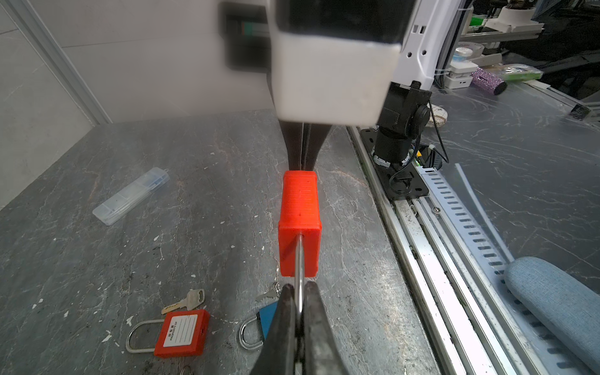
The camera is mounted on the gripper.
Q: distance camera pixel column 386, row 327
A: 25.4 cm.
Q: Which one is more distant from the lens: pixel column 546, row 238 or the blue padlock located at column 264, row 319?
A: Pixel column 546, row 238.
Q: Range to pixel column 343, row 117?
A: 5.9 cm.
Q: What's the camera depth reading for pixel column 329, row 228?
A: 34.5 cm.
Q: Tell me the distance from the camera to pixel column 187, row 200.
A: 40.6 cm.
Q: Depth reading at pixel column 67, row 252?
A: 34.7 cm.
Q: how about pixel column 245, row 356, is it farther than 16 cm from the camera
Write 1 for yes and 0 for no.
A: 1
